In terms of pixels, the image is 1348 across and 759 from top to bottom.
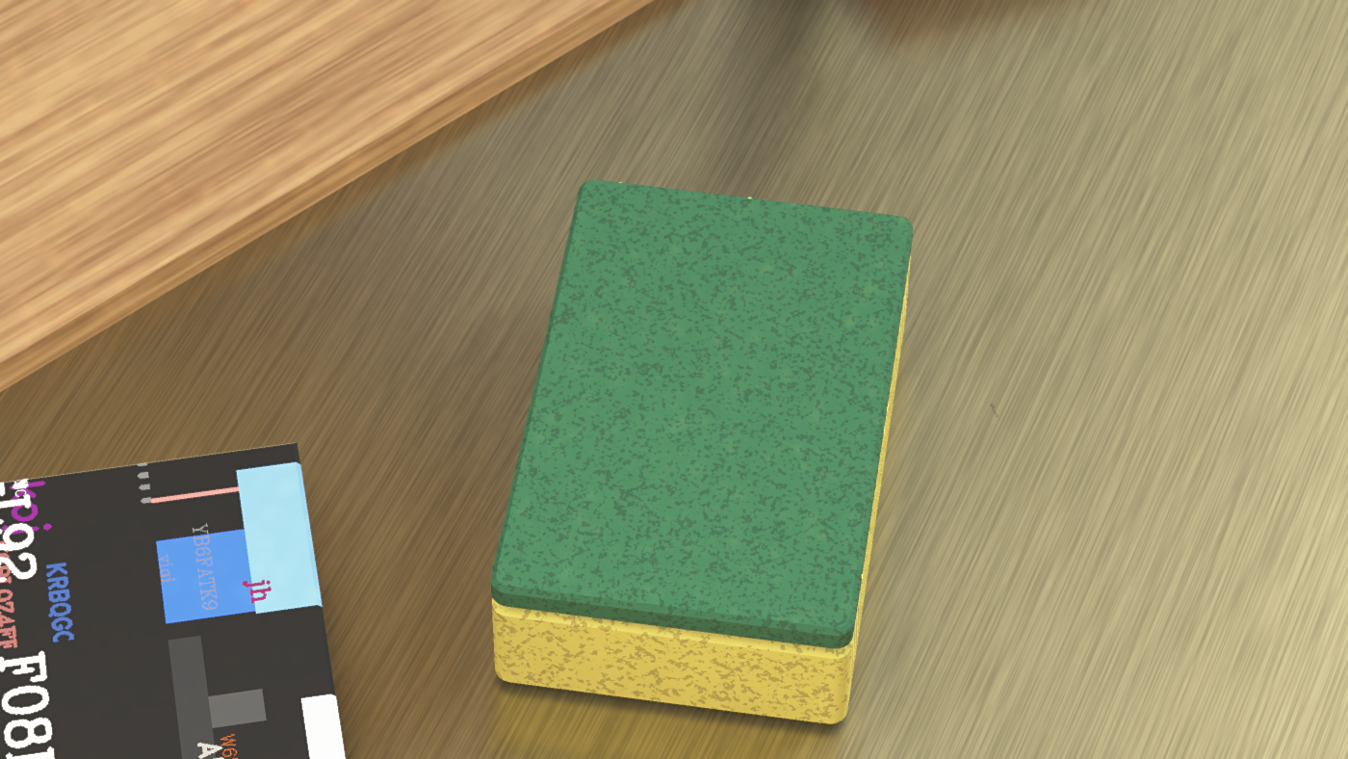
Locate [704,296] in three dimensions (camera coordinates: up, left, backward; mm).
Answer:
(16, -6, -713)

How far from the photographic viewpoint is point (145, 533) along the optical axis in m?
0.68

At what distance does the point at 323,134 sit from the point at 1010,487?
160 millimetres

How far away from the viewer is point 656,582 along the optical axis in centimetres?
67.0

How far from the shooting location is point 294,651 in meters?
0.66

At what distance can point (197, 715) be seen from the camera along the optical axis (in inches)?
25.79

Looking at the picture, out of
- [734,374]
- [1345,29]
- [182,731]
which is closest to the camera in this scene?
[182,731]

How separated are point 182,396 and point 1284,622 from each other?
0.22 meters

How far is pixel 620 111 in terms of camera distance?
0.79 metres

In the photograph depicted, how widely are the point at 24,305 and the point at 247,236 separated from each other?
4.8cm

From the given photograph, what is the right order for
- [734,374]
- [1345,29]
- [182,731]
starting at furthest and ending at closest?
[1345,29], [734,374], [182,731]

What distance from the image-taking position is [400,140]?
77.4cm

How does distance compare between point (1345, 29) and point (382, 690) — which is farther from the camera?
point (1345, 29)

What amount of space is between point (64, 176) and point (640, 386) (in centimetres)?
13.9

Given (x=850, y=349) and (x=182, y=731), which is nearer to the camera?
(x=182, y=731)

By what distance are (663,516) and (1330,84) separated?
0.652ft

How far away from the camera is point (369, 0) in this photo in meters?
0.79

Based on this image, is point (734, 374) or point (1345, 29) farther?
point (1345, 29)

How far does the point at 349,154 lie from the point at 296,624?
13.3 cm

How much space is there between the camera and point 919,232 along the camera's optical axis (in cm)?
76.4

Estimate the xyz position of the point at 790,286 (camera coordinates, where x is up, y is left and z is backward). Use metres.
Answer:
(0.018, -0.022, -0.714)

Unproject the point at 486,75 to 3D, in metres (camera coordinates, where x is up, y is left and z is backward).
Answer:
(0.063, 0.039, -0.781)

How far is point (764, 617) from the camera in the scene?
666 millimetres
